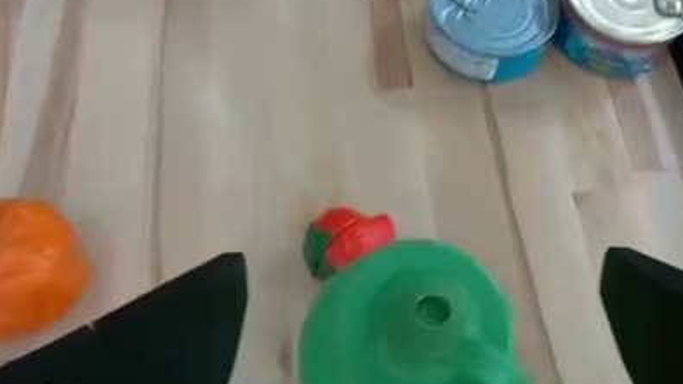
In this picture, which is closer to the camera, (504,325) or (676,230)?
(504,325)

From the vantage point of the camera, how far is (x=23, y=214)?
29.3 cm

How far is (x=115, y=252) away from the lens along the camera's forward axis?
0.338 metres

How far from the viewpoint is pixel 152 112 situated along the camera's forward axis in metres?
0.374

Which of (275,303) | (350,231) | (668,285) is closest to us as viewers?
(668,285)

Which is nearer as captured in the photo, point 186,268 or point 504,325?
point 504,325

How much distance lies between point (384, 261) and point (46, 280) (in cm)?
20.6

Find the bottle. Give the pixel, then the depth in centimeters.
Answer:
(411, 336), 12.8 centimeters

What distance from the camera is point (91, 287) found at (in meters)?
0.330

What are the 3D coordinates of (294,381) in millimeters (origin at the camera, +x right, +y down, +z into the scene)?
(-24, 101, 305)

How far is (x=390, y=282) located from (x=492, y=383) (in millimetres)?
33

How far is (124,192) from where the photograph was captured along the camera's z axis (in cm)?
35.2

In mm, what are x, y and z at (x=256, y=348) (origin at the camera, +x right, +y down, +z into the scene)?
(-46, 85, 313)

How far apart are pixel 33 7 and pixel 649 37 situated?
414 millimetres

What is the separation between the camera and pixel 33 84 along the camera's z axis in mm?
385

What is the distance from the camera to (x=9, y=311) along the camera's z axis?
282mm

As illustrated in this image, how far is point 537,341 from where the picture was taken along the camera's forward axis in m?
0.307
